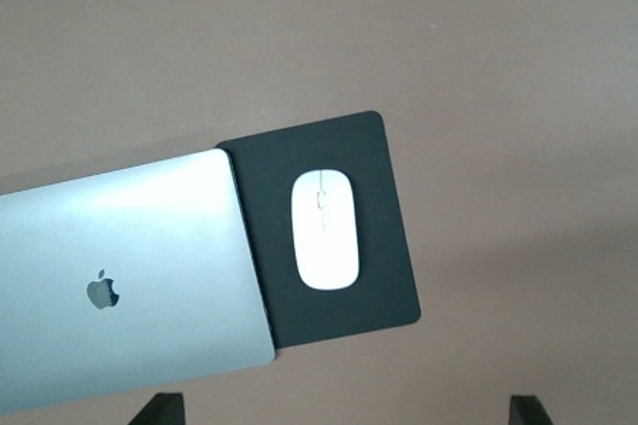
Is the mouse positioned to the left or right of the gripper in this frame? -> left
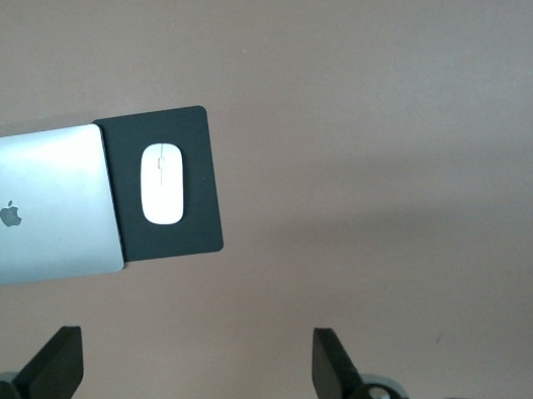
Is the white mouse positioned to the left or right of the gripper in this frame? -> left
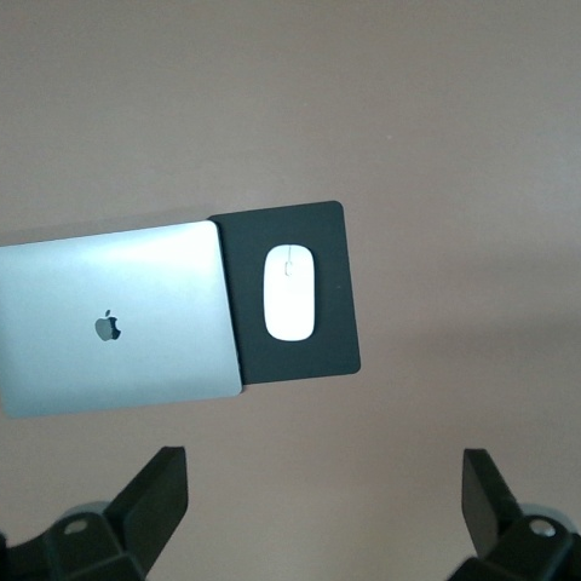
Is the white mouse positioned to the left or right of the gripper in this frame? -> left
